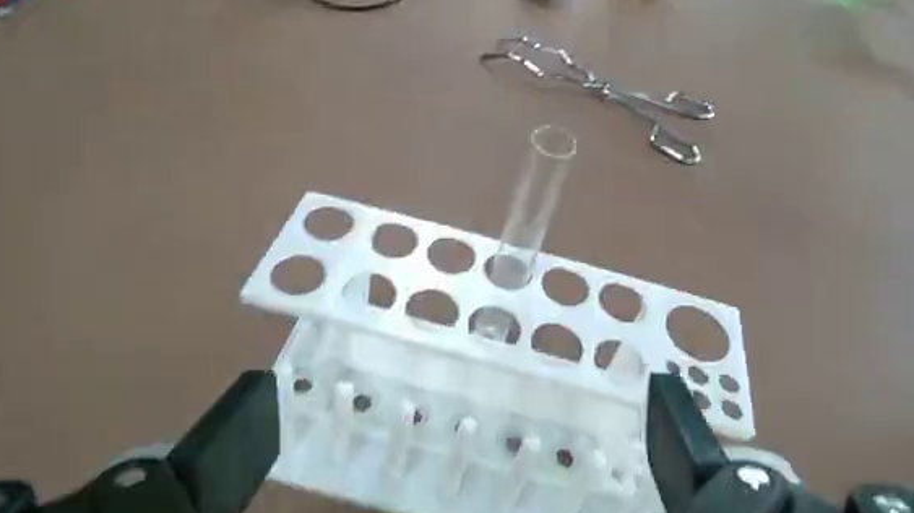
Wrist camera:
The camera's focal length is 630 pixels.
Q1. Can you confirm the jaws are lined up with the white tube rack seen at [435, 424] to within 4 centimetres?
A1. Nope

Q2. Forward gap along the tool axis between gripper tips and the white tube rack seen at [435, 424] in centimeters? Round it. Spell it out.
A2. Fourteen centimetres

